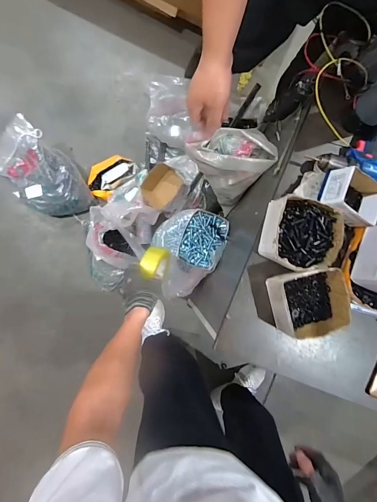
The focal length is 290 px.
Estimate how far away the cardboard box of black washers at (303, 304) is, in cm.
64.1
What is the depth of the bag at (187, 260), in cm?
100.1
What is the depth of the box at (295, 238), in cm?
63.9
